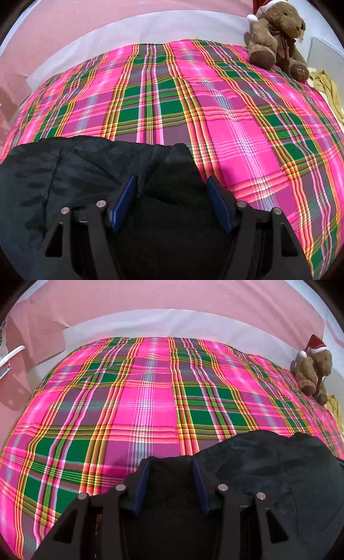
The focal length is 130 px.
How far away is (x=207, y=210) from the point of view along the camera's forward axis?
0.097 metres

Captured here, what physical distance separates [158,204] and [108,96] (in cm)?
25.8

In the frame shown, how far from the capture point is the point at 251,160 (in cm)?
14.8

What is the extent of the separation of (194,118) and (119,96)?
16.8 centimetres

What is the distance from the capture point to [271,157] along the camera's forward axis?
14.5 cm

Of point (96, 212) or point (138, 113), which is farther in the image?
point (138, 113)

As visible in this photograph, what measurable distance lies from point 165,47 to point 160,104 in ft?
1.286

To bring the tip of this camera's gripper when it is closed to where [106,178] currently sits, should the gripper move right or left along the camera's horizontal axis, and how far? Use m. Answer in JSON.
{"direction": "left", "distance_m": 0.076}

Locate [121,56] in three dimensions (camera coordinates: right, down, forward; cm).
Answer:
(-19.9, -35.1, 41.4)

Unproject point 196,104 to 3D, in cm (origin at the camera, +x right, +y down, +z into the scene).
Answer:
(4.2, -6.7, 21.3)

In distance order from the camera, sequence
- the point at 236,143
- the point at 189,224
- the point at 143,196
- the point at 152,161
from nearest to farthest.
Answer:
the point at 189,224
the point at 143,196
the point at 152,161
the point at 236,143

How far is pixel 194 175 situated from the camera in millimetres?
128

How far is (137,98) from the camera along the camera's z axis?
0.801ft

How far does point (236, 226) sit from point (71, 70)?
0.753 metres

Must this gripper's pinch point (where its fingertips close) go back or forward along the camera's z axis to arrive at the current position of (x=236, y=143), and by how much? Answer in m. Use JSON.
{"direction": "forward", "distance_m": 0.036}

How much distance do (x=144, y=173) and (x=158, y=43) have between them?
0.611m

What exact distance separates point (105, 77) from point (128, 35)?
12.56 inches

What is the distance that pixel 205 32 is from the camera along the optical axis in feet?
1.440

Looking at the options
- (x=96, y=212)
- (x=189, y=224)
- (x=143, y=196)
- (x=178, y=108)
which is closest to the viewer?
(x=96, y=212)

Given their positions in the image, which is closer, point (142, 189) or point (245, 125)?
point (142, 189)

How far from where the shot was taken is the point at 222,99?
0.223 m

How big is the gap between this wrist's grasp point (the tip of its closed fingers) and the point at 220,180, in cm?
5.5

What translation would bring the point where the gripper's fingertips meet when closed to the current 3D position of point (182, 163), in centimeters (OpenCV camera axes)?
(1.1, -1.6, 0.8)

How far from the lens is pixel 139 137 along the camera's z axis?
187 mm

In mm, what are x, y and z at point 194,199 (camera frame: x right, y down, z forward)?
(21, 48, 109)

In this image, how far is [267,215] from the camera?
0.059 m

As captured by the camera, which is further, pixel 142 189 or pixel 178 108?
pixel 178 108
